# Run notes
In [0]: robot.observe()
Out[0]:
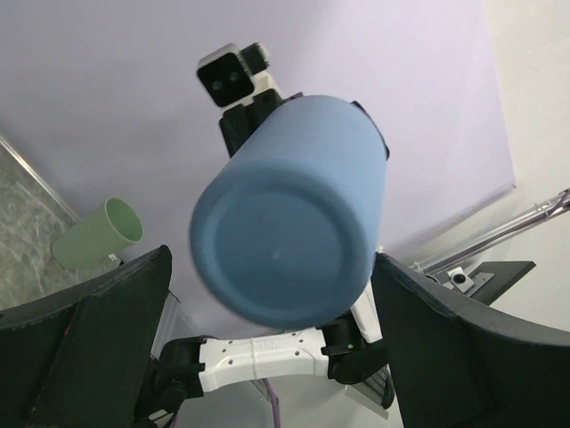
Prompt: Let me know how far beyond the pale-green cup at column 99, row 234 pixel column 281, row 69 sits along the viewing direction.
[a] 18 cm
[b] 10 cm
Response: [b]

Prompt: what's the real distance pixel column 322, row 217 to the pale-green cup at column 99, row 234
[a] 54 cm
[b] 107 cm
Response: [a]

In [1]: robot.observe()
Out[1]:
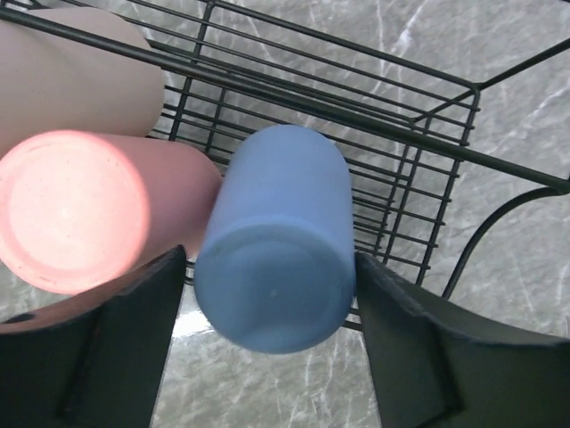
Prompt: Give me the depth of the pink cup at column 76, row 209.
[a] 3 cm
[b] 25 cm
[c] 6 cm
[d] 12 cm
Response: [d]

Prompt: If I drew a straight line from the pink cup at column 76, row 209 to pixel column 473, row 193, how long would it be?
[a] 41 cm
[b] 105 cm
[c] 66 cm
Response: [a]

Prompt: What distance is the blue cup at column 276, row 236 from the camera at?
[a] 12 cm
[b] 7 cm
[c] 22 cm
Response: [a]

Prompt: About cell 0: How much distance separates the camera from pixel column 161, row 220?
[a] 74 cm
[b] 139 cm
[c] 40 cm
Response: [a]

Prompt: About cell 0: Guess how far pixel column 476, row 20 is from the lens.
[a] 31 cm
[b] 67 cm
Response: [b]

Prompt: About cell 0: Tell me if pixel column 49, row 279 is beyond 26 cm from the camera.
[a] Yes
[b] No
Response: [a]

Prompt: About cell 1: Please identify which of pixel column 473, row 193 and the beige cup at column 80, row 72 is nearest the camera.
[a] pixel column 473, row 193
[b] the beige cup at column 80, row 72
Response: [b]

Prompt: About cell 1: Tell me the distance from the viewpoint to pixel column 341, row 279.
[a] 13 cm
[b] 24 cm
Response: [a]

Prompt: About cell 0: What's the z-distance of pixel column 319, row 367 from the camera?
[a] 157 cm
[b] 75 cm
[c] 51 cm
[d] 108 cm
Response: [c]

